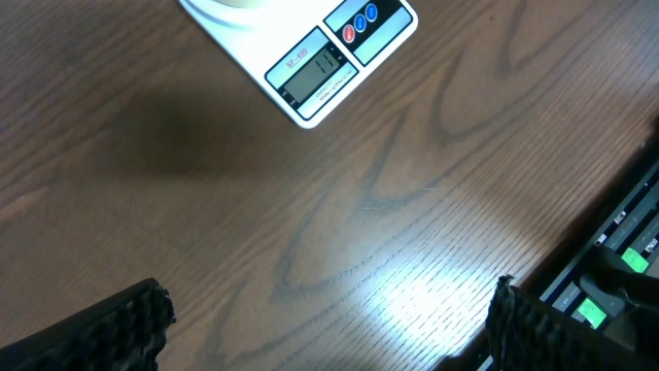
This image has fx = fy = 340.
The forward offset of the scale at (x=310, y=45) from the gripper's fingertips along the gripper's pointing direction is 0.250 m.
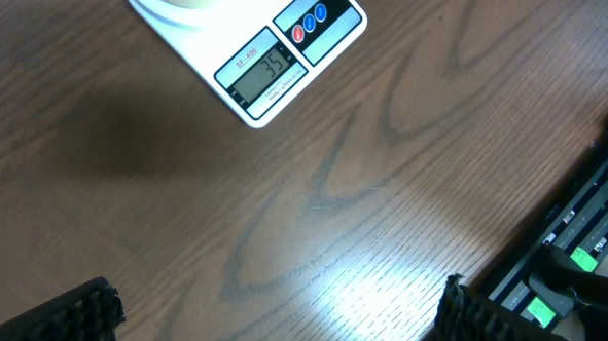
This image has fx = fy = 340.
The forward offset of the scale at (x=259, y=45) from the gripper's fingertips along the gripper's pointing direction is 0.250 m.
